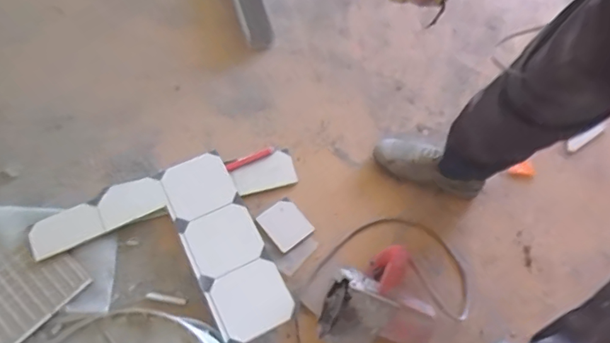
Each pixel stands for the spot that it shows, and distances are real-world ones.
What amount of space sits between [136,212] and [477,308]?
0.755 metres

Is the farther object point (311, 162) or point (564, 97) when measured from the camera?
point (311, 162)

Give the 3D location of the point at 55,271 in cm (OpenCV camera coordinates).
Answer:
(-50.2, 20.2, 101.3)

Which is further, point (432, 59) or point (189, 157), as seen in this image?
point (432, 59)

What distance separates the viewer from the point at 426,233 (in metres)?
1.099

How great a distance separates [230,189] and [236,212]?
2.81 inches

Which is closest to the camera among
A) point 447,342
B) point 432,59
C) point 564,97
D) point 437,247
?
point 564,97

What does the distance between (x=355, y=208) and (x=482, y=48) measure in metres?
0.573

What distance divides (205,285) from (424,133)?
622mm

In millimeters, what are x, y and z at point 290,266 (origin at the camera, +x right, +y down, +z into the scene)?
(-31, 198, 1031)

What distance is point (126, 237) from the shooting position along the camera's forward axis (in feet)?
3.480

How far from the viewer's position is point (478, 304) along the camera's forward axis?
105.3cm

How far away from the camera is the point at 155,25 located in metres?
1.373

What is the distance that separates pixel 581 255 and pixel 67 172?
115.7 centimetres

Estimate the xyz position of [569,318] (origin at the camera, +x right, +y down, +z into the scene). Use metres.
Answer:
(0.406, 0.226, 0.744)

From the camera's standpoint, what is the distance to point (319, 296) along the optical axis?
1.015m

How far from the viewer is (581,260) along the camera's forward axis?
3.581ft

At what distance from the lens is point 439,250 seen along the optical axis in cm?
109.2

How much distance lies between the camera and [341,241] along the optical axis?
3.531ft

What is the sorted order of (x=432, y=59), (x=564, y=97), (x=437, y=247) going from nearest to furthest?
(x=564, y=97) → (x=437, y=247) → (x=432, y=59)

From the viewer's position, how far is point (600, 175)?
45.52 inches

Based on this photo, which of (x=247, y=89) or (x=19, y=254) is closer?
(x=19, y=254)
